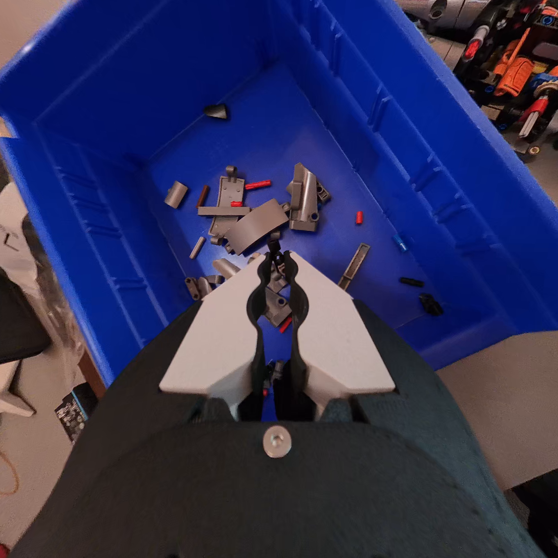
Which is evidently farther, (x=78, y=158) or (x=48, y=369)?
(x=48, y=369)

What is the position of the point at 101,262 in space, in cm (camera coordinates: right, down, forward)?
(-12.0, -1.1, 15.8)

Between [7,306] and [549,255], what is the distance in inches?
16.52

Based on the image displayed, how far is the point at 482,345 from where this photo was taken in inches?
5.31

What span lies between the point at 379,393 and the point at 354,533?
3.0 cm

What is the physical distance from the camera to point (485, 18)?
0.138m

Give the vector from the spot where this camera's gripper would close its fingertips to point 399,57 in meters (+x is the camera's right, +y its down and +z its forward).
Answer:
(0.055, -0.085, -0.046)

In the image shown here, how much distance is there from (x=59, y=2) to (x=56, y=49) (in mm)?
244

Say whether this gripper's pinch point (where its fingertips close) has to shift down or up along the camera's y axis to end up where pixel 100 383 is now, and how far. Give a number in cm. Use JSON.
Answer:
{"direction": "down", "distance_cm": 12.5}

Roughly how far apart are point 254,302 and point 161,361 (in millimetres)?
40

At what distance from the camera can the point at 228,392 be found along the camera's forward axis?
67mm

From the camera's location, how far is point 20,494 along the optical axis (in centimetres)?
26.3

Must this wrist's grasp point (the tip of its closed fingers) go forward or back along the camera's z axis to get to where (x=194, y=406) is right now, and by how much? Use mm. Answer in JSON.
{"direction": "back", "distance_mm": 92}

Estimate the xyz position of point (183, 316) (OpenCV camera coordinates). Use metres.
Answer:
(-0.035, 0.014, 0.086)

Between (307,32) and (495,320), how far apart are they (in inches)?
8.58

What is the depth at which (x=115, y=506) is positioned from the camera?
41mm

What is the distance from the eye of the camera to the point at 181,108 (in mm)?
213

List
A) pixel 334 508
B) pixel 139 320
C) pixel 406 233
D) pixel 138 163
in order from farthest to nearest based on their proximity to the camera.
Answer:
pixel 138 163, pixel 406 233, pixel 139 320, pixel 334 508

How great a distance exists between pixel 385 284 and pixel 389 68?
0.448 ft

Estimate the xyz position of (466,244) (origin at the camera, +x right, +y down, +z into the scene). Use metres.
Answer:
(0.104, -0.019, 0.130)

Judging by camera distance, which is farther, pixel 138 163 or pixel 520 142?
pixel 138 163

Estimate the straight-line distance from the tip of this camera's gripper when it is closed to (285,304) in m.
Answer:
0.060

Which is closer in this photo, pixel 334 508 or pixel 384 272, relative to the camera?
pixel 334 508

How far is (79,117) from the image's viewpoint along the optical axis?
0.595ft

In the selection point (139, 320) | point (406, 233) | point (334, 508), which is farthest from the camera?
point (406, 233)

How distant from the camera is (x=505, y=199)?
3.83 inches

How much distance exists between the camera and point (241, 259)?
0.220 metres
